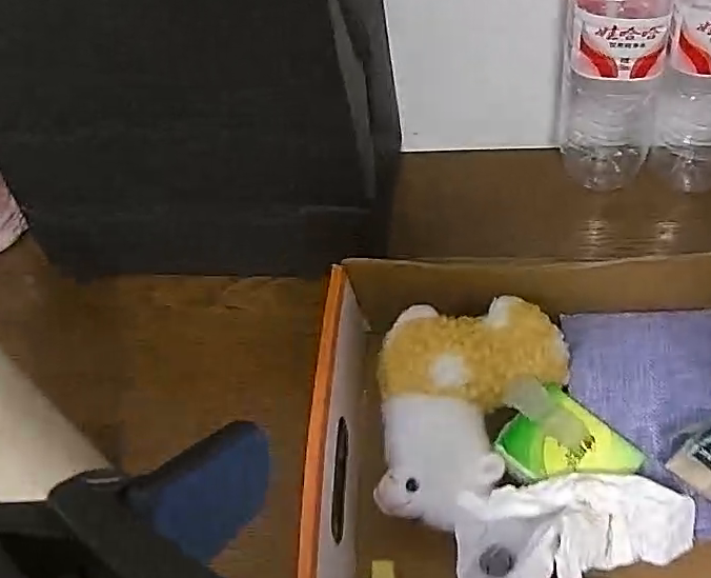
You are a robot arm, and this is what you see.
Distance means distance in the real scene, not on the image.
Measure how far the spot at pixel (400, 78) and the spot at pixel (290, 434) are from each other. No need to be exact.
Answer: Approximately 249 mm.
Distance of the spot at pixel (93, 235) from the lens? No need to be exact.
Answer: I'd estimate 513 mm.
From the camera's point of view, is the spot at pixel (390, 195) more than 860 mm away? Answer yes or no.
Answer: No.
